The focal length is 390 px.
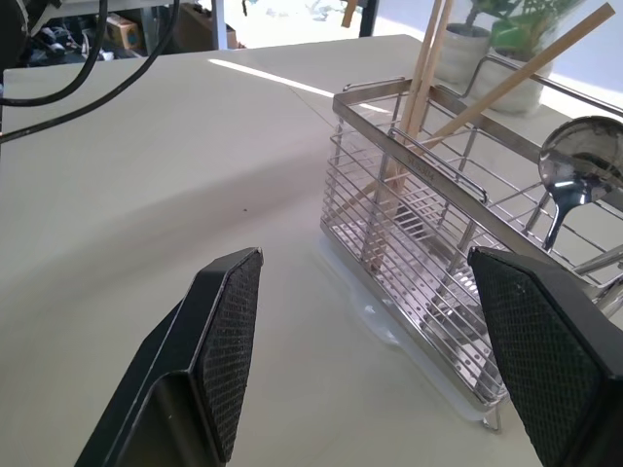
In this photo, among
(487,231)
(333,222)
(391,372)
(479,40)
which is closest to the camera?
(487,231)

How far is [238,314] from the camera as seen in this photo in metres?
0.080

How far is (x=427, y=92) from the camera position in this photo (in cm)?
28.5

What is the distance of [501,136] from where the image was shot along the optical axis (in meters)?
0.247

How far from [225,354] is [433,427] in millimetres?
226

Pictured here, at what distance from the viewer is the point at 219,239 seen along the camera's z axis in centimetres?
35.3

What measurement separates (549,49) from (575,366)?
0.758 ft

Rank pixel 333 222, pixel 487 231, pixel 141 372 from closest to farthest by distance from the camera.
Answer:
pixel 141 372 → pixel 487 231 → pixel 333 222

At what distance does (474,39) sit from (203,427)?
0.713m

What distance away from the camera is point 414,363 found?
278 millimetres

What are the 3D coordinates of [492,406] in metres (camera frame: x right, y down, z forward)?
(0.125, 0.117, 0.258)

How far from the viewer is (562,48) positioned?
0.730 feet

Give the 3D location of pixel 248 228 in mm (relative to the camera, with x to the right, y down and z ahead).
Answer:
(-56, -5, 367)

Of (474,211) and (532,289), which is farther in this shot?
(474,211)

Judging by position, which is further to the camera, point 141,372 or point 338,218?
point 338,218

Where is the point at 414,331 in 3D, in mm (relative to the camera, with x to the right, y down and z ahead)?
(81, 74, 290)

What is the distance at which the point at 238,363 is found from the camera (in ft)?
0.258

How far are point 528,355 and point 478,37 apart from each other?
68.4 cm

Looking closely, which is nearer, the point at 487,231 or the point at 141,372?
the point at 141,372

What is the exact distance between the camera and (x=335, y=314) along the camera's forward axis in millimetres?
304

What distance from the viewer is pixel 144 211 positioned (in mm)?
371

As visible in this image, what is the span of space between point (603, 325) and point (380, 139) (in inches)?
7.71
